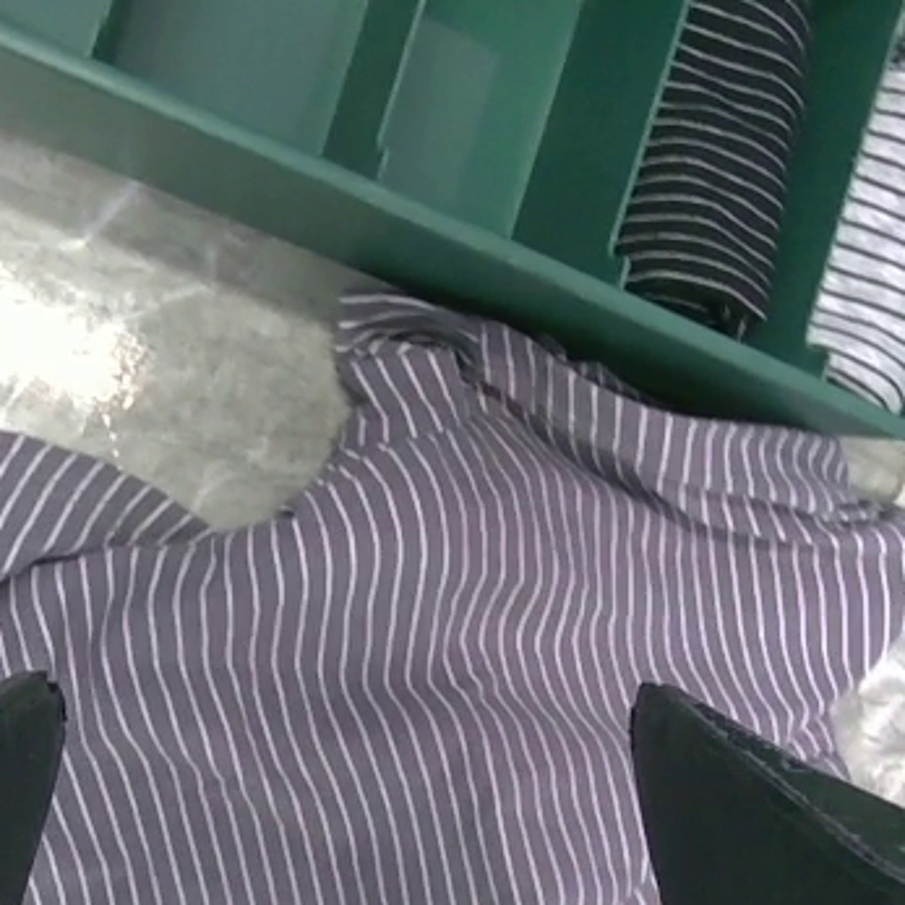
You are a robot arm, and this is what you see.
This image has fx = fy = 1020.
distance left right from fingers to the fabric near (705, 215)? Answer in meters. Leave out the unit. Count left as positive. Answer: -0.082
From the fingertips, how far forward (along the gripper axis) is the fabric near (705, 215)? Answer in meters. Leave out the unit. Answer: 0.146
